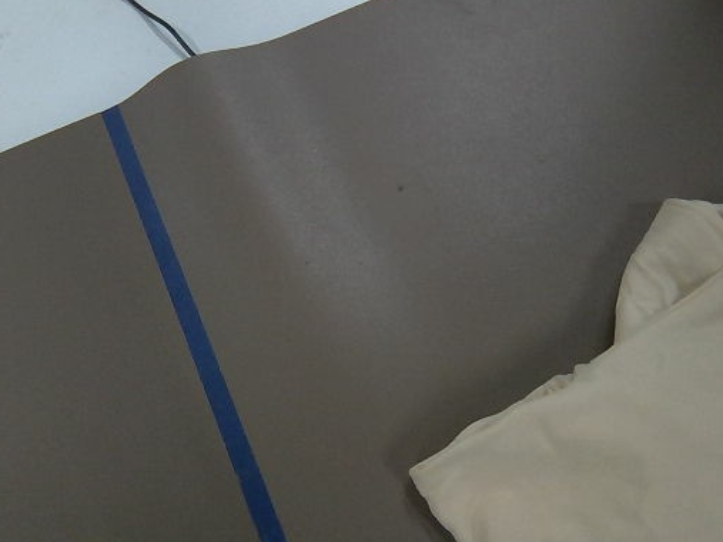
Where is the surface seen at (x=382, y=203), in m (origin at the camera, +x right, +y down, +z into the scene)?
(0.011, -0.033, 0.330)

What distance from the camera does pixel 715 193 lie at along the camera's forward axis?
0.319 metres

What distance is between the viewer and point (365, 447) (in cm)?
28.4

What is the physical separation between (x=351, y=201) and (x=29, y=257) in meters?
0.164

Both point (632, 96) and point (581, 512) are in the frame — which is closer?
point (581, 512)

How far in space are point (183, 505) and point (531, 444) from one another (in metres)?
0.150

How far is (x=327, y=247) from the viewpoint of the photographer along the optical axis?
322 millimetres

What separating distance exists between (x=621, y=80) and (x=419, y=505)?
0.237 metres

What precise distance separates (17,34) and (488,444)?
48.4cm

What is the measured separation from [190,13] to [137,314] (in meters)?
0.305

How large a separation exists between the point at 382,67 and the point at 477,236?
0.364 feet

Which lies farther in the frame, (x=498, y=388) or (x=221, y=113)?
(x=221, y=113)

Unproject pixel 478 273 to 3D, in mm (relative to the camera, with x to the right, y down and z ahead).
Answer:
(55, 1, 312)

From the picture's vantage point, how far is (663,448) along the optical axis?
27.5cm

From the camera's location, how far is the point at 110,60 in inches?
20.04

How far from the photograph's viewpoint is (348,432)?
0.287 m

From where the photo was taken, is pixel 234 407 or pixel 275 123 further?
pixel 275 123

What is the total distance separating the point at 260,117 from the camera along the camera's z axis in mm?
354

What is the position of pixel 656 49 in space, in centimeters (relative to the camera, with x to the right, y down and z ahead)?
(15.5, -11.6, 35.4)

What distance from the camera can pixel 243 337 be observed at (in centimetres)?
30.7

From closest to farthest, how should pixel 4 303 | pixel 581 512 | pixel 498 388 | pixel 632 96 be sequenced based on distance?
pixel 581 512, pixel 498 388, pixel 4 303, pixel 632 96

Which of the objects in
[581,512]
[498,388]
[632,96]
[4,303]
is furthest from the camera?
[632,96]

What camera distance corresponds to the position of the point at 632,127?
1.104ft
